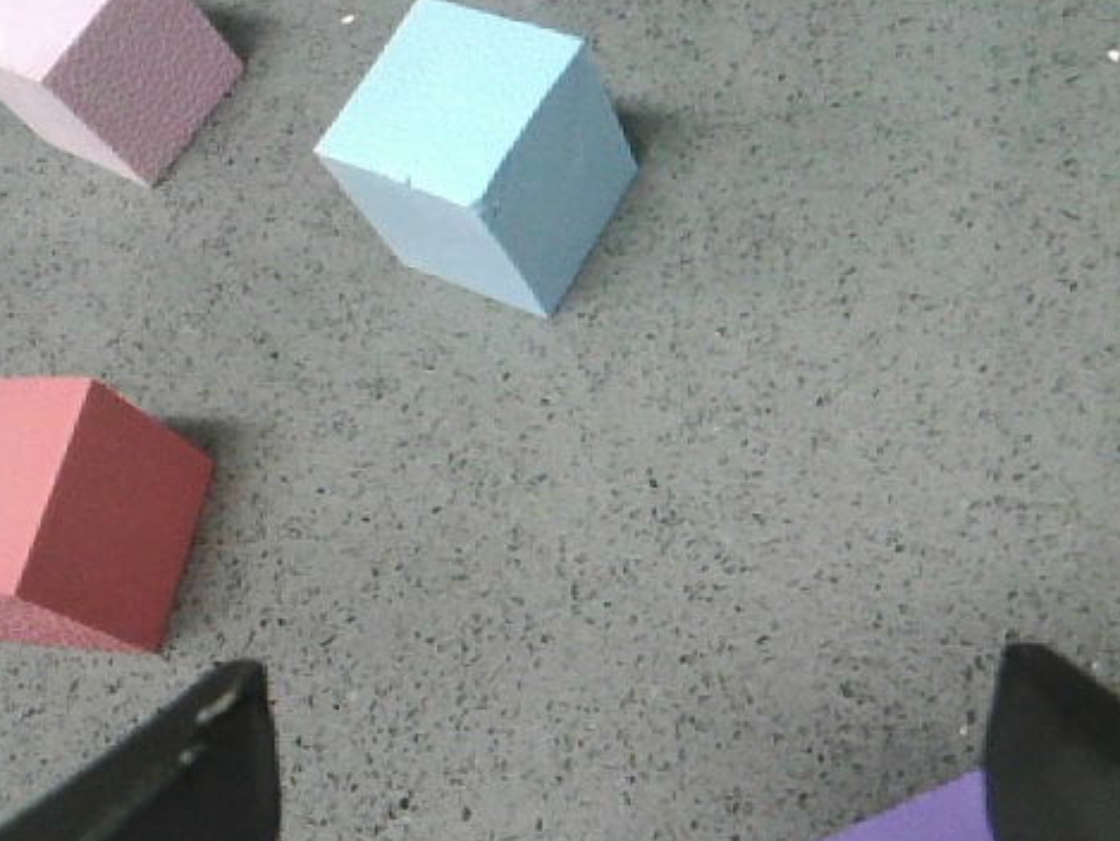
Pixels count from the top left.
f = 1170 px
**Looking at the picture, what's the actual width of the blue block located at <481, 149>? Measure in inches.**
Best guess: 3.2 in.

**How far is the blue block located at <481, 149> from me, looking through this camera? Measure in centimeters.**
Somewhere near 31.6 cm.

